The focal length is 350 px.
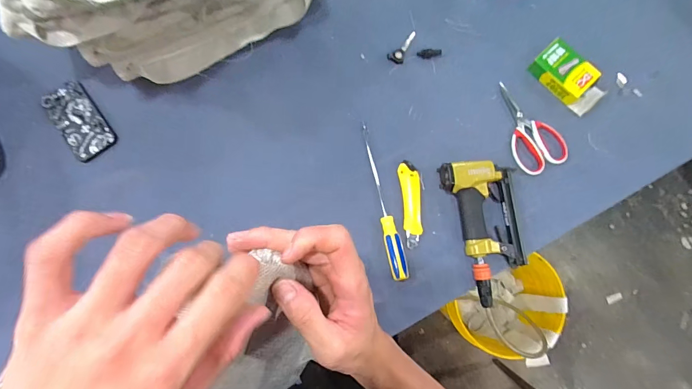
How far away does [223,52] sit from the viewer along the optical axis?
0.678 m

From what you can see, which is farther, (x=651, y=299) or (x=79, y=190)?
(x=651, y=299)

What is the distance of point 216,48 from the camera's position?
66.6cm

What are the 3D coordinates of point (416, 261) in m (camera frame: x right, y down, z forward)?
(0.129, 0.122, 0.632)

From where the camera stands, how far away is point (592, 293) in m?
1.402

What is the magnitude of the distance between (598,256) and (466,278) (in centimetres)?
113.8

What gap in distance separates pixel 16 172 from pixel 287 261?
724 millimetres

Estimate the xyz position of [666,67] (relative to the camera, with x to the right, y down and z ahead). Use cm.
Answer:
(66.2, -26.3, 72.0)

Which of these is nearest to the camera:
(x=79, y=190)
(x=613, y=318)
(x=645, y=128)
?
(x=79, y=190)

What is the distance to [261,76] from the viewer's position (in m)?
0.686

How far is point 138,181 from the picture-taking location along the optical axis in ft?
2.078

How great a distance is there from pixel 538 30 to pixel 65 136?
0.958 m

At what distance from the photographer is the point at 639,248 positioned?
55.93 inches

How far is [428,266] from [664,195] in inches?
59.49

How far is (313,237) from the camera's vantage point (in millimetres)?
245

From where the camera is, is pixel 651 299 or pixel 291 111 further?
pixel 651 299

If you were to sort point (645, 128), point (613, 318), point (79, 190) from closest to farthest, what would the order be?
point (79, 190) → point (645, 128) → point (613, 318)

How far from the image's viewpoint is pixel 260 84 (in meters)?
0.683

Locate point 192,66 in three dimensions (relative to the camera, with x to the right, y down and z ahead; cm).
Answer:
(-29.4, -24.6, 66.9)

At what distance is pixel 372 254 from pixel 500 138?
0.334 metres

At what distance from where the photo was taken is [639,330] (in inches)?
52.93

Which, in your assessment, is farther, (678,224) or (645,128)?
(678,224)

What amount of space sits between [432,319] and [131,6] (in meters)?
1.349
